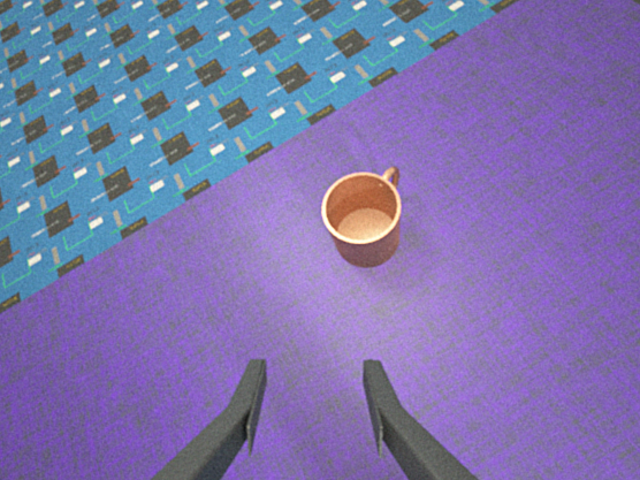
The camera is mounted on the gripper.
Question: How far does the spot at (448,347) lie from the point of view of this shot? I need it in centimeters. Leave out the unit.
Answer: 44.4

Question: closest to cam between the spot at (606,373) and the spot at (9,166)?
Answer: spot at (606,373)

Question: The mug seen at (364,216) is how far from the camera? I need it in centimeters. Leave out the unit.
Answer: 51.8

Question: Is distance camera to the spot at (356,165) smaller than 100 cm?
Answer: yep

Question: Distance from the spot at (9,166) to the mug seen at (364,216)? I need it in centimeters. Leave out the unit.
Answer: 224.8

